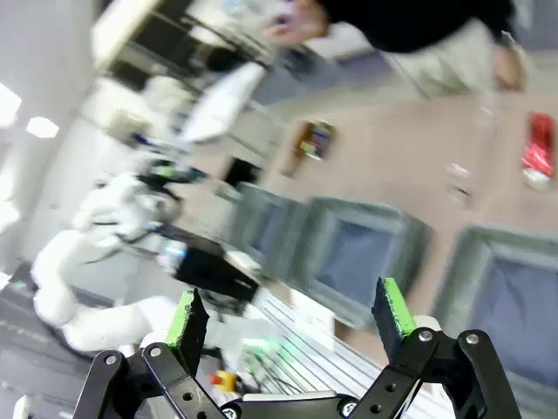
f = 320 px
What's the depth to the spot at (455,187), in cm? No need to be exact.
56
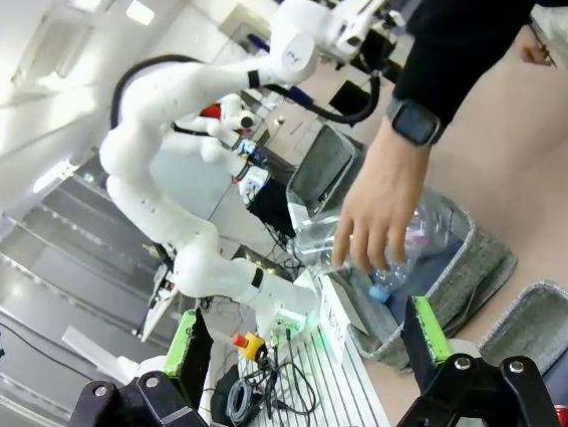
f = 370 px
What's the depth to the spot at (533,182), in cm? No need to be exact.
45
